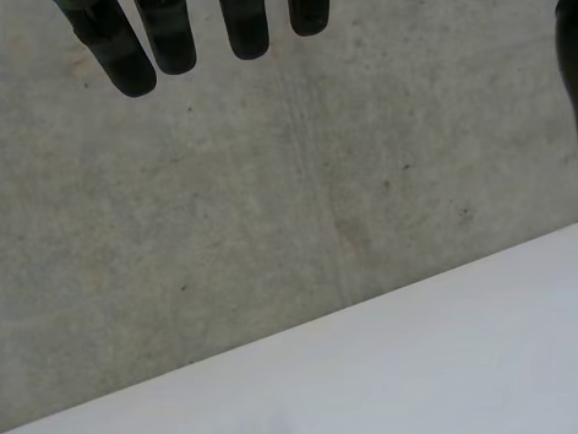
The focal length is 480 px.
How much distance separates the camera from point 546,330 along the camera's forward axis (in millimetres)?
456

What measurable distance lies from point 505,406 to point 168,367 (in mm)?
428

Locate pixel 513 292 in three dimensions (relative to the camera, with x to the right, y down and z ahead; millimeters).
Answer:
(272, 91, 564)

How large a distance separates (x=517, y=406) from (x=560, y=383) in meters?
0.044

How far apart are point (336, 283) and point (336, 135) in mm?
208

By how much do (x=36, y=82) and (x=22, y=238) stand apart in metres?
0.186

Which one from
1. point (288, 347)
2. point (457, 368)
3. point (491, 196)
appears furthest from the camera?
point (491, 196)

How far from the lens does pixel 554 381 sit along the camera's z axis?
14.74 inches

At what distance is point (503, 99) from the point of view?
713mm

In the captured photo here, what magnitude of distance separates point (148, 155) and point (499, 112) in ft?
1.683

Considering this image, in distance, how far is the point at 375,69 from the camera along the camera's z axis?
668mm

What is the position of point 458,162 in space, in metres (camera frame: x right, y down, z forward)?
(0.255, -0.082, 0.705)

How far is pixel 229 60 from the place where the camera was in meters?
0.627

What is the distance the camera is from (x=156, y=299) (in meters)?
0.632

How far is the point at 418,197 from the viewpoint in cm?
69.6

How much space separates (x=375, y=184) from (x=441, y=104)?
0.157m

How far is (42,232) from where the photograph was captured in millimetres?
600

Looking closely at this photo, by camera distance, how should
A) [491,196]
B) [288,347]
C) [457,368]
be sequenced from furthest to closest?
[491,196] → [288,347] → [457,368]

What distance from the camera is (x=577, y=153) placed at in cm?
74.7

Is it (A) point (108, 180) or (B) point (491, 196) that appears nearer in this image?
(A) point (108, 180)

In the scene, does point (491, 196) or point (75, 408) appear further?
point (491, 196)

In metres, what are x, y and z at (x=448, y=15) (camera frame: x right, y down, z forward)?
(0.234, -0.296, 0.684)
